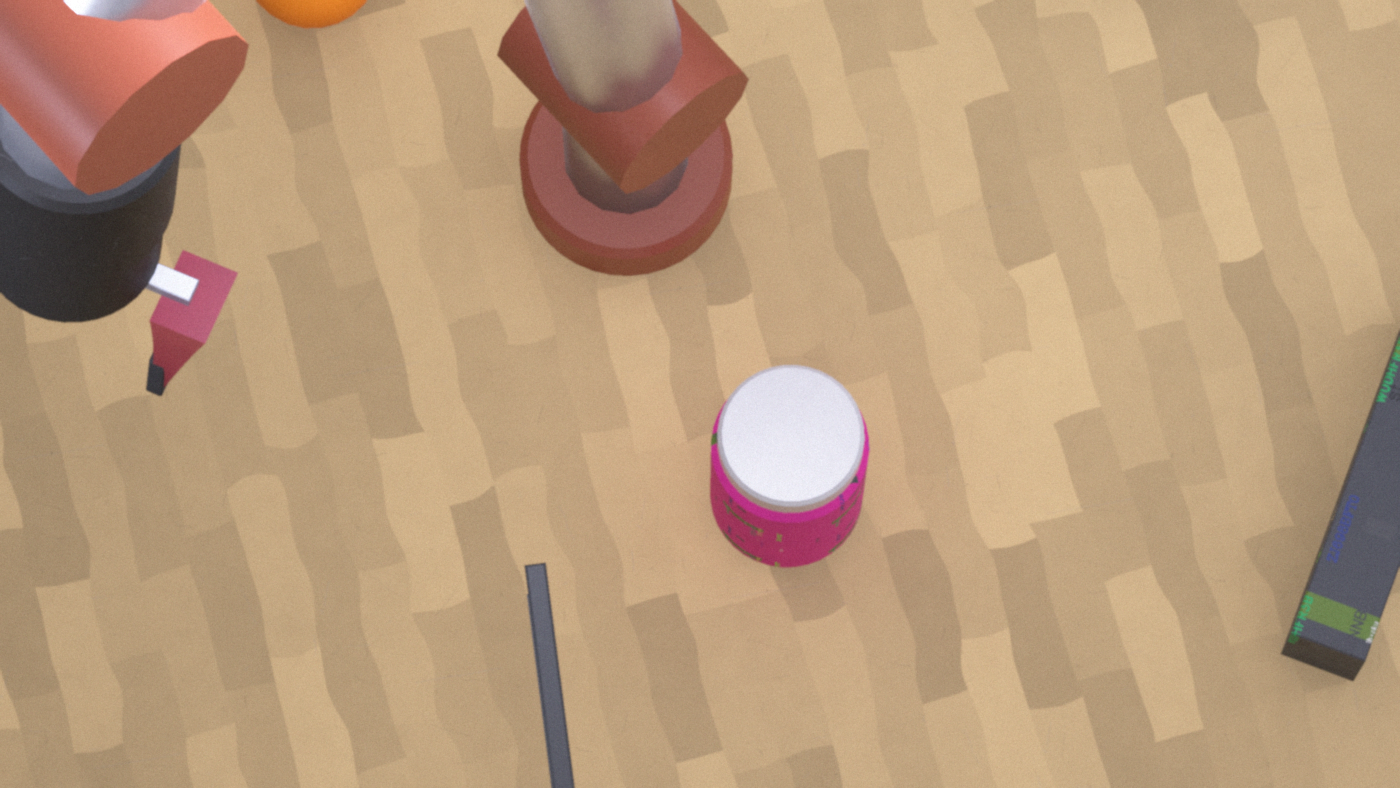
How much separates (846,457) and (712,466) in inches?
2.62

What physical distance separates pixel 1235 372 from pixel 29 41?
2.772ft

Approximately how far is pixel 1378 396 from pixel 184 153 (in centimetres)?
57.3

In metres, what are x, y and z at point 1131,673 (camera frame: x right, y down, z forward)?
(0.199, 0.129, 2.330)

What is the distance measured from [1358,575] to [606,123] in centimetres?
40.5

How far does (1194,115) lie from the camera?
2.403 meters

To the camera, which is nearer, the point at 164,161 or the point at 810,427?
the point at 164,161

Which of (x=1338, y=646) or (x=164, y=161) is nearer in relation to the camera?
(x=164, y=161)

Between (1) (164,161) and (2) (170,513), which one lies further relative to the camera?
(2) (170,513)

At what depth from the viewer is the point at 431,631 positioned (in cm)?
233.4

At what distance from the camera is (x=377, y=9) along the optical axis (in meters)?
2.416

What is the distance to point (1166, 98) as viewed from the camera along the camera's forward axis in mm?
2405

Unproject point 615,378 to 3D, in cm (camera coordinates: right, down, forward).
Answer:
(-4.0, -0.7, 236.7)

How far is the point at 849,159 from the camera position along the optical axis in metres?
2.396

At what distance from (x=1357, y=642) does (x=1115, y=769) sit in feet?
0.414

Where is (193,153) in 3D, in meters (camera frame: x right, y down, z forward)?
(-0.240, -0.114, 2.396)

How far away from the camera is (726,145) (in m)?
2.363

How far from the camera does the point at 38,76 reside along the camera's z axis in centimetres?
167.9

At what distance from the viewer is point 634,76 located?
215.7 centimetres

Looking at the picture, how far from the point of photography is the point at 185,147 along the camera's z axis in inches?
94.37

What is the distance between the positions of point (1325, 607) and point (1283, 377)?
0.423ft
